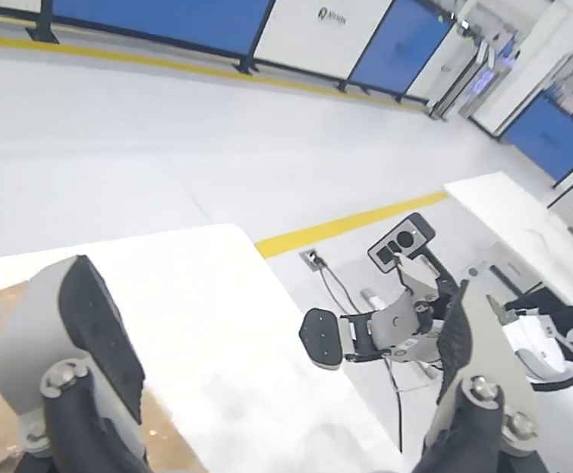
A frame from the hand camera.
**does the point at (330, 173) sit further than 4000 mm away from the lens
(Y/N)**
N

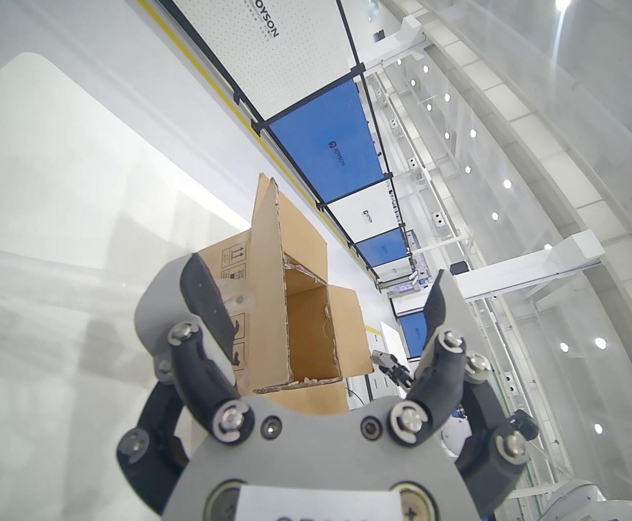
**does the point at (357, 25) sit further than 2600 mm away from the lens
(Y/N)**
Y

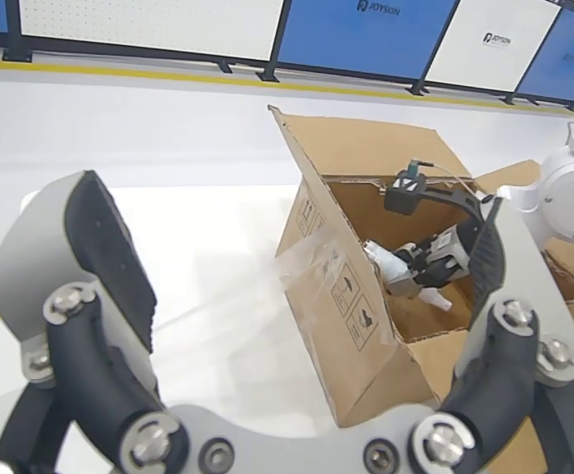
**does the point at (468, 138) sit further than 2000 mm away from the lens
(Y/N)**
Y

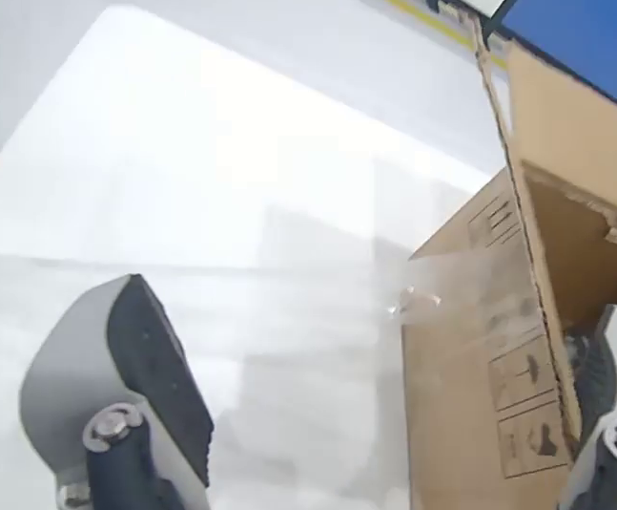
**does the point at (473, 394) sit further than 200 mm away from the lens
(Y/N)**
Y

